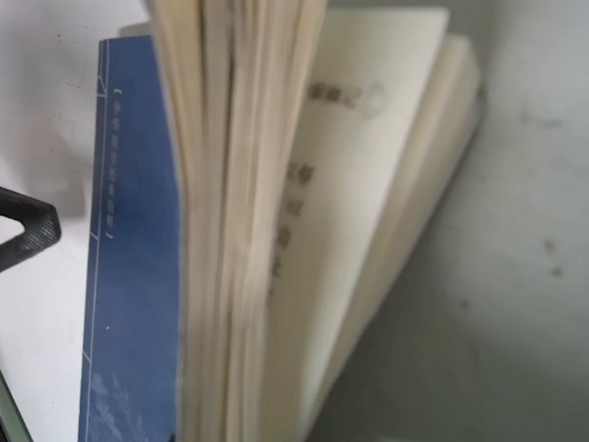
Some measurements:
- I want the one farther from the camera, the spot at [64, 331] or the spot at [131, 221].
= spot at [64, 331]
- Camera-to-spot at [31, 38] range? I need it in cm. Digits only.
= 18.6
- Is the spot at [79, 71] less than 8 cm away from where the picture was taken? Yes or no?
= No
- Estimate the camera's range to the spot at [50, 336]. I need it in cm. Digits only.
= 19.7
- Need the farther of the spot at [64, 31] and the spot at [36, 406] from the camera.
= spot at [36, 406]
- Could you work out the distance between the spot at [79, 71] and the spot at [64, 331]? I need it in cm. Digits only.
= 11.7
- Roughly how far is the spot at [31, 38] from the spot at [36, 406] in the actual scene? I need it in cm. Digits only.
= 19.9
